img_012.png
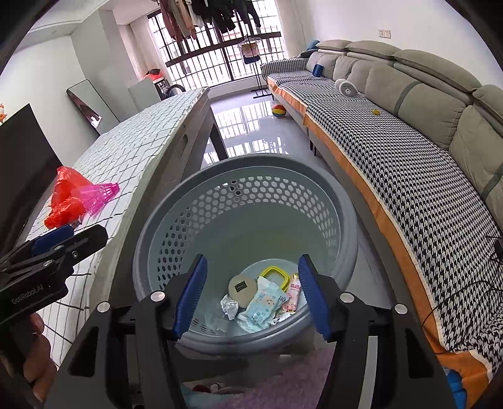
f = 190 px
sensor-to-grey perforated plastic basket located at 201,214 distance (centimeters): 32.5
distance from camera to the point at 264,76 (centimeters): 216.1
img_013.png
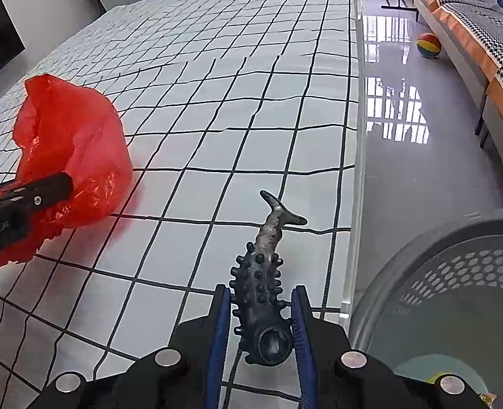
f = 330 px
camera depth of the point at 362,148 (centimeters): 22.2
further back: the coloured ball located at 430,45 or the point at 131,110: coloured ball located at 430,45
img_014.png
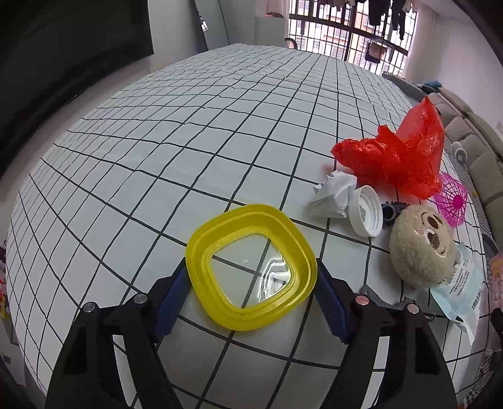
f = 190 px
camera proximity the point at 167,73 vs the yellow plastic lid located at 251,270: yellow plastic lid located at 251,270
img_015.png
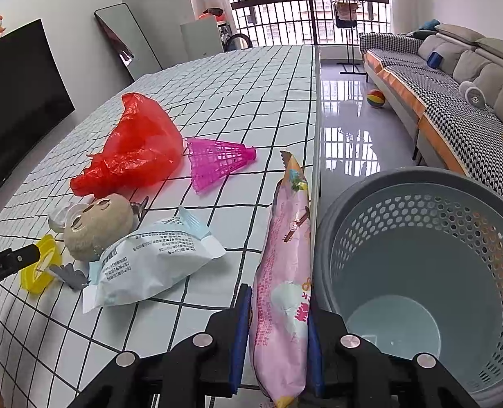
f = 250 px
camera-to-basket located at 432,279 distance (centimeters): 30.1
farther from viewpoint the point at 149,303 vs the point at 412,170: point at 412,170
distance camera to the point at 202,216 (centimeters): 22.2
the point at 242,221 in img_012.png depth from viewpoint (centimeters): 36.1
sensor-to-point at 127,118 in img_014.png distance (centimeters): 25.2
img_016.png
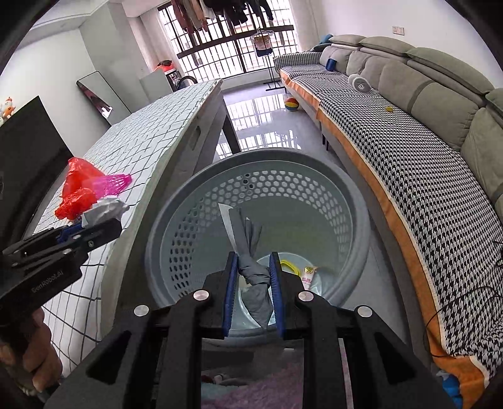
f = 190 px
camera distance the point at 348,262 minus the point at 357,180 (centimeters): -71.9
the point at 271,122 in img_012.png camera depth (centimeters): 201.8
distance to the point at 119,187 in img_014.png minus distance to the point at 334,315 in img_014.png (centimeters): 8.9
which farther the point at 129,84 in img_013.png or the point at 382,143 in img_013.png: point at 382,143 in img_013.png
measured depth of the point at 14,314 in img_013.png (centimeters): 18.8
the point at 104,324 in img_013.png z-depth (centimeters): 17.2
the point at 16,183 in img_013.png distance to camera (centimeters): 17.1
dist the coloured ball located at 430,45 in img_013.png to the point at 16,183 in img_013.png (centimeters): 224.4
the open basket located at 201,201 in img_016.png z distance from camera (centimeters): 31.0
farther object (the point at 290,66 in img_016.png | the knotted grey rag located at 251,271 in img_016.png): point at 290,66 in img_016.png
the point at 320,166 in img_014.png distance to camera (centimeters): 18.1
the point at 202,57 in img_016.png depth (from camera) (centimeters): 281.2
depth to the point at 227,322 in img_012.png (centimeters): 35.0
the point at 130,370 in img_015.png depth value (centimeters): 5.7
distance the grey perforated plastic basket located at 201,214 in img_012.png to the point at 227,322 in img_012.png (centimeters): 22.5
